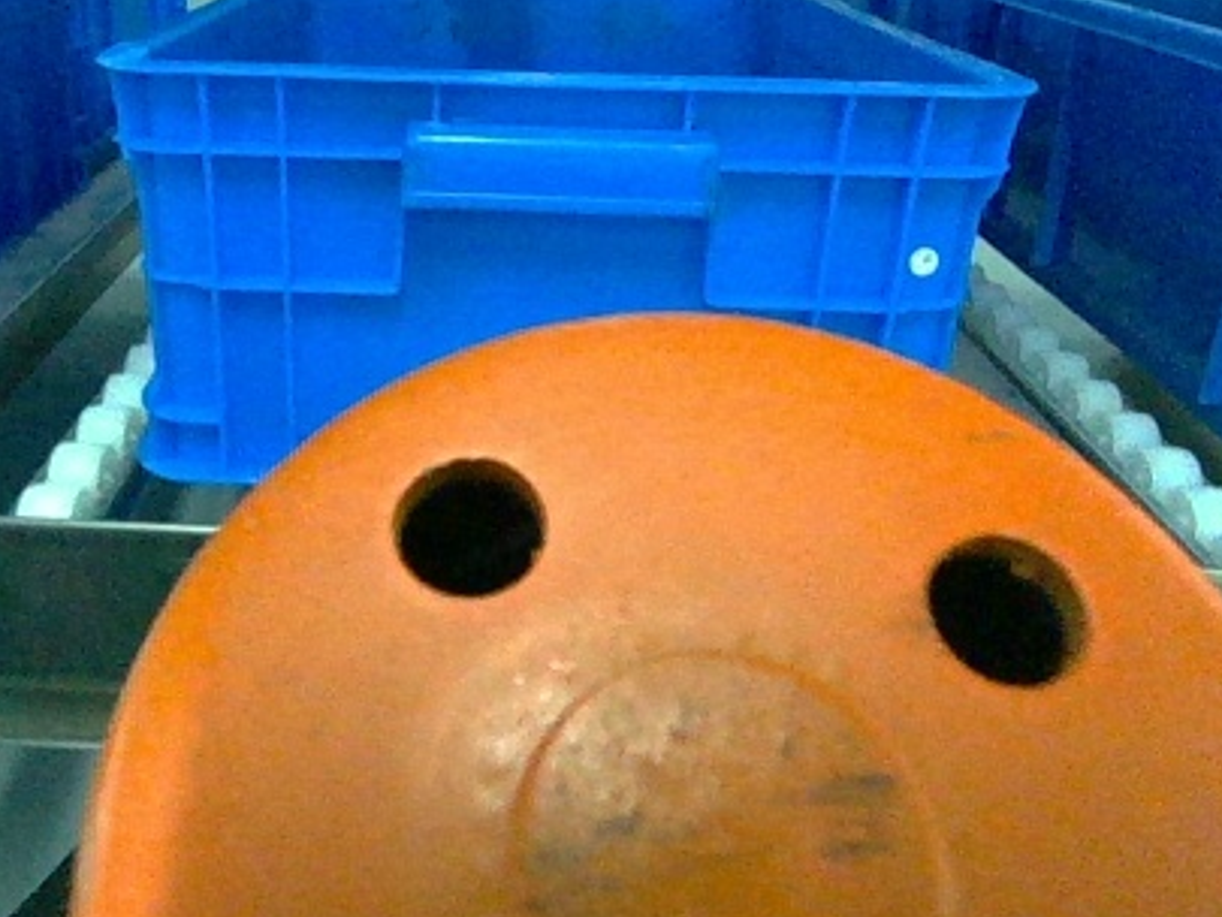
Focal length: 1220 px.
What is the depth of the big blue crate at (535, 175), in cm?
41.7
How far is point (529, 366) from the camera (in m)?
0.086
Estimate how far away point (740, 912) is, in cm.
6.4
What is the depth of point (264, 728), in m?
0.071
